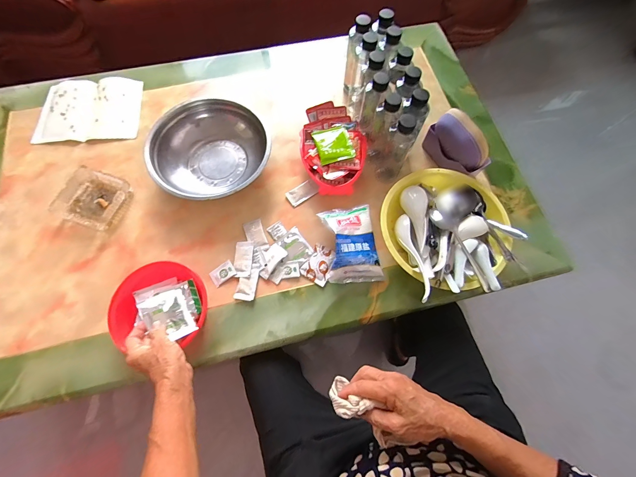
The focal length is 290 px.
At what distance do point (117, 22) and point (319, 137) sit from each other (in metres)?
1.002

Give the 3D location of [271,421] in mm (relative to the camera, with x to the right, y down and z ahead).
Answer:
(-81, 316, 501)

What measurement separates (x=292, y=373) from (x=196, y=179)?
1.526 ft

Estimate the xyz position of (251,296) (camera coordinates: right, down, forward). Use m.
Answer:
(-0.131, 0.115, 0.576)

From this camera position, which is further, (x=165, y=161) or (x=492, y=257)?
(x=165, y=161)

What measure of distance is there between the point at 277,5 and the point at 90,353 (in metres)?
1.261

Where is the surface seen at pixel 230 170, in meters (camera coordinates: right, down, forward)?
(-0.205, -0.160, 0.683)

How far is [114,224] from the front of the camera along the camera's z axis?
63.0 cm

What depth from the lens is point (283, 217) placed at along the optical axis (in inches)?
25.35

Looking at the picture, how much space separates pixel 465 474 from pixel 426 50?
3.117ft

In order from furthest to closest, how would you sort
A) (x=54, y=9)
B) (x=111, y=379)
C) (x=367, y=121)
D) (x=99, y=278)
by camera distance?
(x=54, y=9) > (x=367, y=121) > (x=99, y=278) > (x=111, y=379)

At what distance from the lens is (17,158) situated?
2.233 ft

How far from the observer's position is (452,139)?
23.88 inches

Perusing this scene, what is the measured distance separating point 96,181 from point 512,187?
37.98 inches

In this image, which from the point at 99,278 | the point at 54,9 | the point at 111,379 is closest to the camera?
the point at 111,379

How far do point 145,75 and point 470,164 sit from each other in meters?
0.858

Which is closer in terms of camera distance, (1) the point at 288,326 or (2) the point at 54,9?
(1) the point at 288,326

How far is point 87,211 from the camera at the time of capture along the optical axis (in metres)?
0.630

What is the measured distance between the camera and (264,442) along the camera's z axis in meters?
0.487

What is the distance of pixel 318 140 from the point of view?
2.103 ft

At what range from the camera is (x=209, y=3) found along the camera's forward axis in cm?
110.0

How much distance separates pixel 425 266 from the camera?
0.523 meters

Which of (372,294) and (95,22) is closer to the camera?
(372,294)
